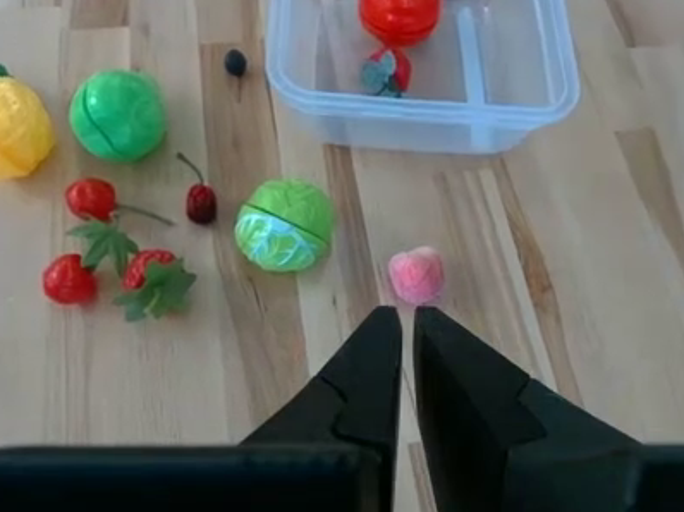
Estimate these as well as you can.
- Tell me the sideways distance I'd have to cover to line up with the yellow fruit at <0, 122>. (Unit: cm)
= left: 20
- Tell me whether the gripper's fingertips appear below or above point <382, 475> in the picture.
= above
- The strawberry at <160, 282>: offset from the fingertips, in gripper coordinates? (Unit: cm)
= left: 12, down: 6, forward: 16
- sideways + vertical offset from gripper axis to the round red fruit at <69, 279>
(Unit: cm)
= left: 16, down: 6
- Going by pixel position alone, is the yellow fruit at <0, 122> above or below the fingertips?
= above
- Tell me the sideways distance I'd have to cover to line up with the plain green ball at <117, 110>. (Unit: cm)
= left: 15
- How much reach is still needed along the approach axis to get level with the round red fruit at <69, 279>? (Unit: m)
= 0.16
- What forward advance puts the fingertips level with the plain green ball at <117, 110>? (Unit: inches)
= 8
